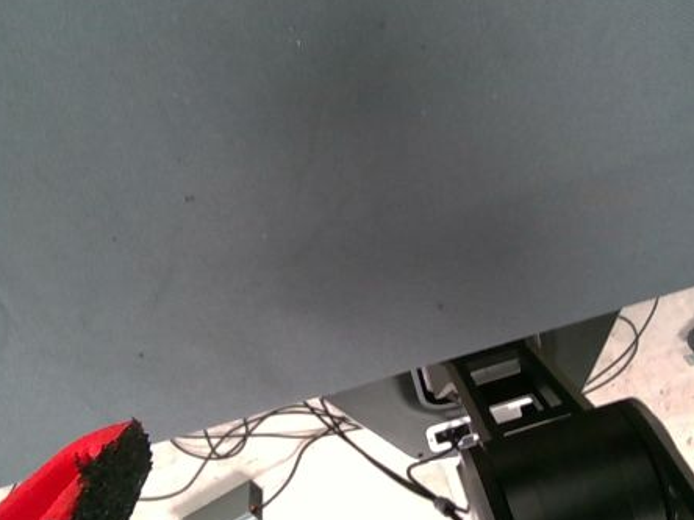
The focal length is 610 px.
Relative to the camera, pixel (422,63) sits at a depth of 18.3cm.
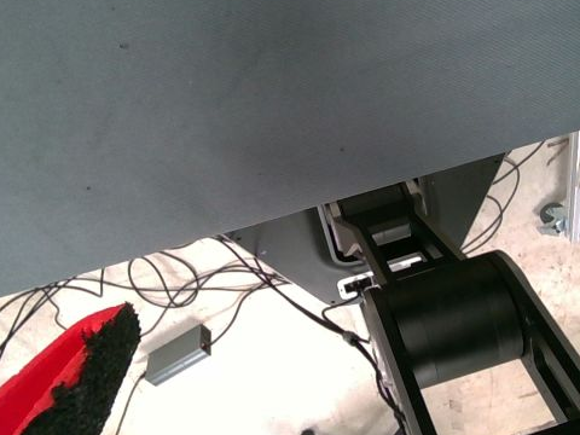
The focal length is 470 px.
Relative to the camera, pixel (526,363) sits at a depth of 48.1cm.
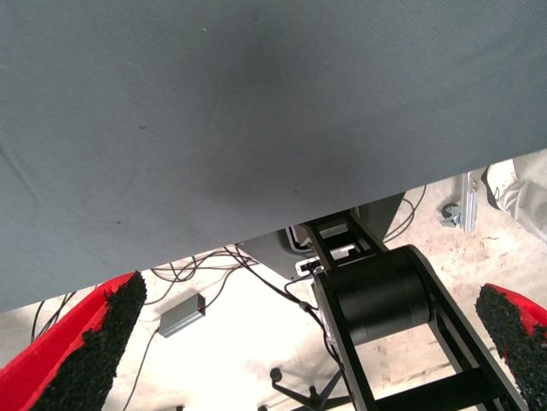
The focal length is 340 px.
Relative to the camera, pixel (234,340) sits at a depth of 161.0cm.
